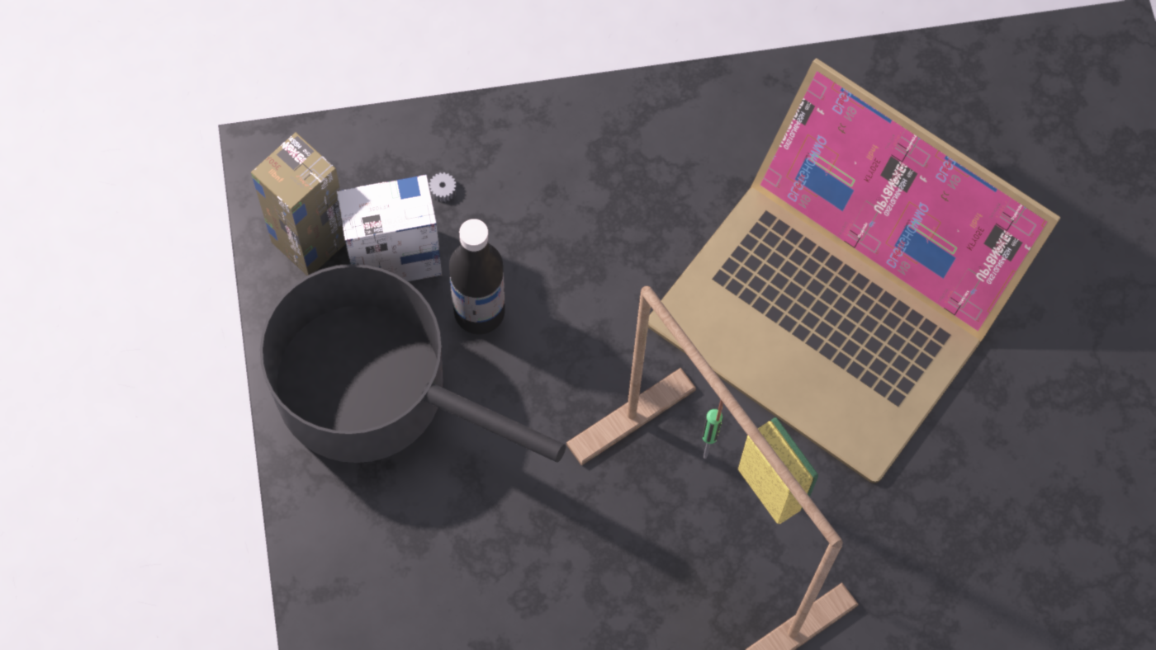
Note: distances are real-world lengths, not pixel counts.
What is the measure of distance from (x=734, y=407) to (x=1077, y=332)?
636 mm

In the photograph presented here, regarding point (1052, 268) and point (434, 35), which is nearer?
point (1052, 268)

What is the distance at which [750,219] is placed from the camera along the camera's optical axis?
2572 millimetres

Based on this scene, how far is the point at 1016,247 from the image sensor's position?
95.69 inches

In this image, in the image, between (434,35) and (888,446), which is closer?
(888,446)

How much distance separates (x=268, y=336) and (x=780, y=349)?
58.7 cm

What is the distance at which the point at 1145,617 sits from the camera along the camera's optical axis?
2.419 meters

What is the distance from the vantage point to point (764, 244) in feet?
8.401

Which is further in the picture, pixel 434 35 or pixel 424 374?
pixel 434 35

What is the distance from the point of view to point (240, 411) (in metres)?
3.427

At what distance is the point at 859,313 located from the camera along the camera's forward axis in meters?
2.530

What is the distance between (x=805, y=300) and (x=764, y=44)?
1225 millimetres

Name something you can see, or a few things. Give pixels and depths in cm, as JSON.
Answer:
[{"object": "sponge", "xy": [769, 478], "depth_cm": 211.1}, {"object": "bottle", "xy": [476, 280], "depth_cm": 238.6}]

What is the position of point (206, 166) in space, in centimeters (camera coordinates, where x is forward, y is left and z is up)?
(357.8, 61.2, 26.2)

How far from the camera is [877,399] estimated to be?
8.181ft

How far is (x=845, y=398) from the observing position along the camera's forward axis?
8.180 ft

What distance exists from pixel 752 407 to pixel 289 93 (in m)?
1.404

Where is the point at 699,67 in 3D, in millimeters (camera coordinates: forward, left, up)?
(2657, -149, 316)
